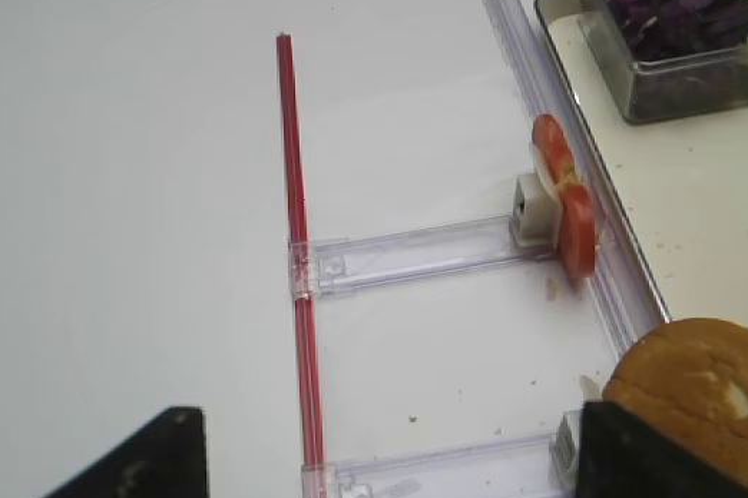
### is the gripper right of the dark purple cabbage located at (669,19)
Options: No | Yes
No

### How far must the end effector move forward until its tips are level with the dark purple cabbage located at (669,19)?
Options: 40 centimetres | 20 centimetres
40 centimetres

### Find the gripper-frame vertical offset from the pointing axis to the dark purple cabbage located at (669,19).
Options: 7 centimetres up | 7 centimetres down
7 centimetres up

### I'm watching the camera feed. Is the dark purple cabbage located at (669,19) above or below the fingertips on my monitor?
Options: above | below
above

